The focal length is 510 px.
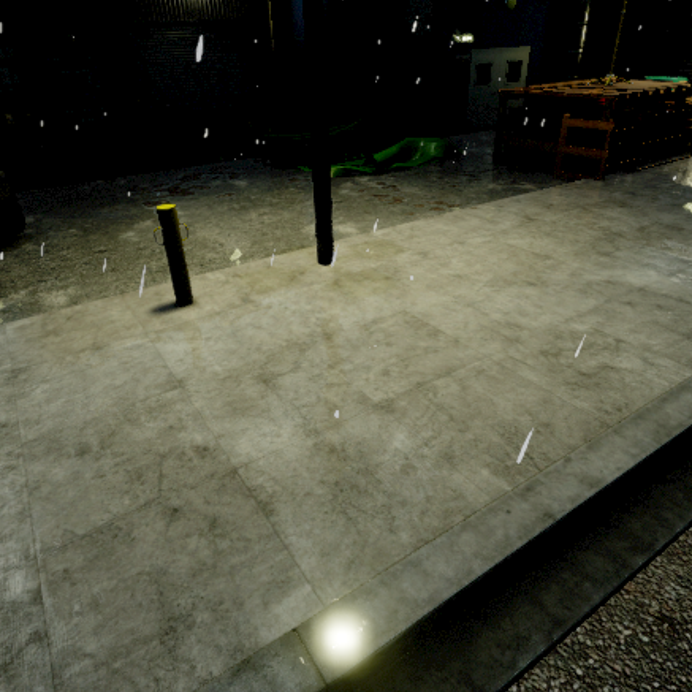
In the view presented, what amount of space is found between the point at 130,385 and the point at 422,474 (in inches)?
109

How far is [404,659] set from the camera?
9.04 ft

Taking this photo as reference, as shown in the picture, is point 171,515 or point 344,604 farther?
point 171,515

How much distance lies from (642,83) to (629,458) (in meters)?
11.6

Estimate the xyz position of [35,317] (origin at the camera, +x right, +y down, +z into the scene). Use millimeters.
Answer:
(-3683, -349, 5900)

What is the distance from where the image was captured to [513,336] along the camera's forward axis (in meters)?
5.23

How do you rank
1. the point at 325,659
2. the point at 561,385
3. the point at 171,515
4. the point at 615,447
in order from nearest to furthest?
the point at 325,659 < the point at 171,515 < the point at 615,447 < the point at 561,385

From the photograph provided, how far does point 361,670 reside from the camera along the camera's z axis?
2.58 meters

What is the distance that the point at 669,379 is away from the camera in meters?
4.53

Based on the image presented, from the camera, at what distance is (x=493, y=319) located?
5.56 m

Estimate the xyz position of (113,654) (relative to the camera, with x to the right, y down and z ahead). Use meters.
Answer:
(-1.18, 1.56, 2.60)

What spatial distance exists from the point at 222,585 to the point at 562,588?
199 centimetres

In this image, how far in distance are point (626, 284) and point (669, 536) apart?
3.71 meters

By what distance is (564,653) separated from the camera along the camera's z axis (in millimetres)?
2843

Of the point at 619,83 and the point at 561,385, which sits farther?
the point at 619,83

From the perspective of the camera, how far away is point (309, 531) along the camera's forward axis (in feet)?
10.6

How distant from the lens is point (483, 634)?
2.86 metres

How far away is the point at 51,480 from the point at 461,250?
5.83 meters

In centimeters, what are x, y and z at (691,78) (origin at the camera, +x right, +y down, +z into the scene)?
(1107, -863, 1626)

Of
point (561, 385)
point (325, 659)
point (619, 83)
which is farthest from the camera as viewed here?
point (619, 83)

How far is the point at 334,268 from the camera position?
6939 mm

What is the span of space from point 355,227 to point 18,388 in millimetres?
5926

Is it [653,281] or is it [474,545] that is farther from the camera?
[653,281]
